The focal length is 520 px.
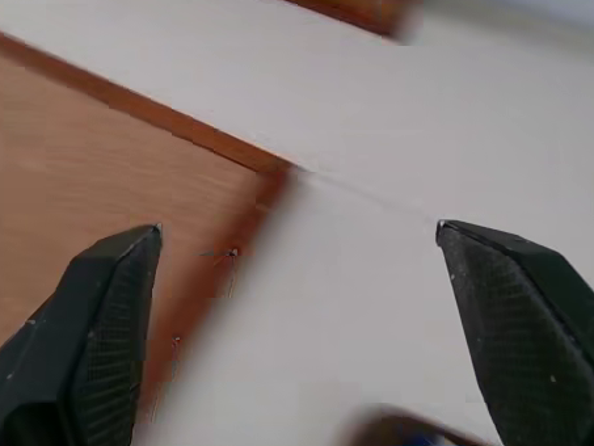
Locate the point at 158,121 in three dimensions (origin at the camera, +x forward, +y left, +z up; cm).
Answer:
(28.8, 8.0, 5.9)

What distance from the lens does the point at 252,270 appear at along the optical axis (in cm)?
23.7

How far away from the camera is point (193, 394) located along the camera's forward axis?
193 mm

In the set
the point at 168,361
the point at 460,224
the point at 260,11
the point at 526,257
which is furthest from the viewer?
the point at 260,11

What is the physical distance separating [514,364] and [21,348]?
0.069 metres

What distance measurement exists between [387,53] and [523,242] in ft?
1.188

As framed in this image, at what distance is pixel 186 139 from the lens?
284 millimetres

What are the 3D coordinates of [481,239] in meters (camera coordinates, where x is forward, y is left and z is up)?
(0.092, -0.031, -0.003)

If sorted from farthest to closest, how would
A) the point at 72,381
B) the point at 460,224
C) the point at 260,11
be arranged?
the point at 260,11 > the point at 460,224 > the point at 72,381

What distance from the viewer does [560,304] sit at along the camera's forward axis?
0.072 metres

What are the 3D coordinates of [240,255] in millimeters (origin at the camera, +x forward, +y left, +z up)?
(240, 27, -15)

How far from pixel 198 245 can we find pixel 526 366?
179mm

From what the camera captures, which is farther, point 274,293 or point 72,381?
point 274,293

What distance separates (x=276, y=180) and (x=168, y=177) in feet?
0.190

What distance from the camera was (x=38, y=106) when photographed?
273 mm

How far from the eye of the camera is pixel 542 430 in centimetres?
7.4

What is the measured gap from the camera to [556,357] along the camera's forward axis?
0.070 m

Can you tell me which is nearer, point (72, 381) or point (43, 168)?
point (72, 381)

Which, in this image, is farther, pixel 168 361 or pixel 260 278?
pixel 260 278

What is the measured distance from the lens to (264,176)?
279mm

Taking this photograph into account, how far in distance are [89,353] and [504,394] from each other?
62mm

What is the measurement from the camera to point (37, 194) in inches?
9.14

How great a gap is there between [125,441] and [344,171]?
0.241 metres
